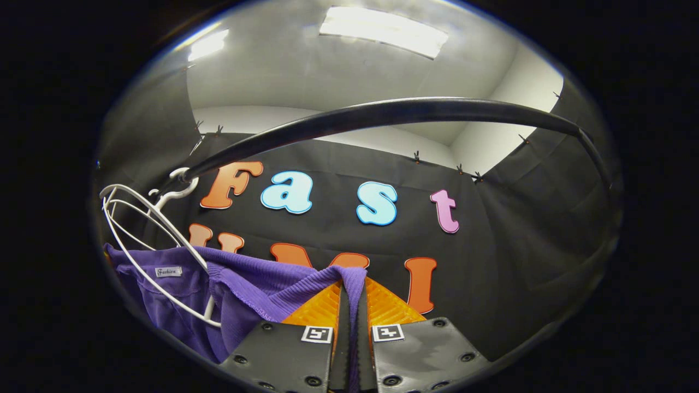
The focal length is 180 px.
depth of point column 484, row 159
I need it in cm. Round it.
174

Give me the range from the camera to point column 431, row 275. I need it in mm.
663

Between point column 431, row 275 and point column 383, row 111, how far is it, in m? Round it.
0.80

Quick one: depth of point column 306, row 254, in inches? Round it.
24

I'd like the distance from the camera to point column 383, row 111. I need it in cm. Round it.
9

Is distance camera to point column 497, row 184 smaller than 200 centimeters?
Yes.

